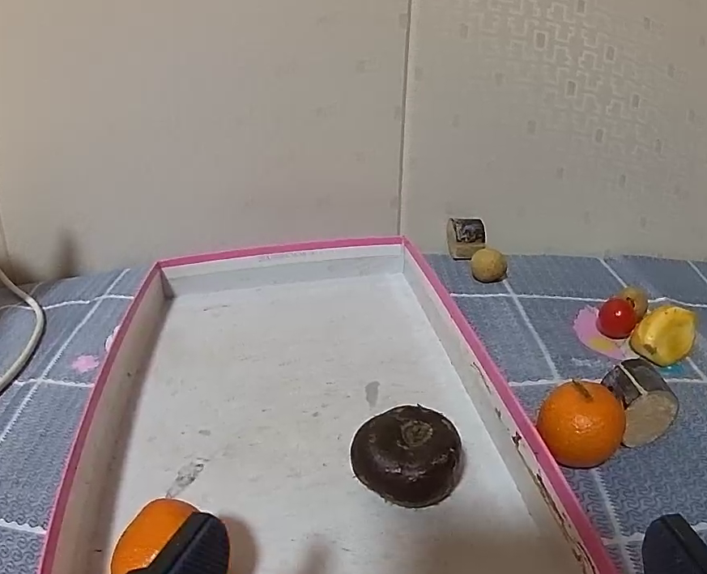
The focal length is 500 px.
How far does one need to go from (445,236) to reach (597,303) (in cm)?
14.3

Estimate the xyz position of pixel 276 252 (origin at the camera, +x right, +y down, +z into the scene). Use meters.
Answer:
(-0.056, -0.026, 0.362)

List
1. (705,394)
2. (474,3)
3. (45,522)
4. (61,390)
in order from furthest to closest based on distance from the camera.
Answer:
1. (474,3)
2. (61,390)
3. (705,394)
4. (45,522)

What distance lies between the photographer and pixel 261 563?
161 millimetres

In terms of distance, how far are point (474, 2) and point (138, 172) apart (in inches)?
11.94

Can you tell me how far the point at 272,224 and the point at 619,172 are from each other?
1.007ft

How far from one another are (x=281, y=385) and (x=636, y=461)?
0.185 metres

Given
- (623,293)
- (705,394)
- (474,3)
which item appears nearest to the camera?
(705,394)

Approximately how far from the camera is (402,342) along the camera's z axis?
0.294 meters

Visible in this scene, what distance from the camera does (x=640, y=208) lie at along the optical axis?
1.331ft

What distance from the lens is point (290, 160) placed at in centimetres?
39.8

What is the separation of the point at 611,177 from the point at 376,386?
11.77 inches

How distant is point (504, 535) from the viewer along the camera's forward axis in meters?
0.167

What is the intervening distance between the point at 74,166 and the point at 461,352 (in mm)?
370

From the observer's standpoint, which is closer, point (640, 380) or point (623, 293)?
point (640, 380)

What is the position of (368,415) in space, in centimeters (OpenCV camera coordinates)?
(0.7, 6.2, 23.5)

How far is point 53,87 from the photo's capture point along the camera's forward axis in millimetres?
358

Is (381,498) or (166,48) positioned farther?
(166,48)

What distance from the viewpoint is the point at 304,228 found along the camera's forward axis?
0.422 meters

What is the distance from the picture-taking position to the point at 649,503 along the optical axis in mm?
173

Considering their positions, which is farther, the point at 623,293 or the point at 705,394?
the point at 623,293

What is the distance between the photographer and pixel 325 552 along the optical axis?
16.5 cm

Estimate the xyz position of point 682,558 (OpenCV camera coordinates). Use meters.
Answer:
(0.063, 0.051, 0.070)
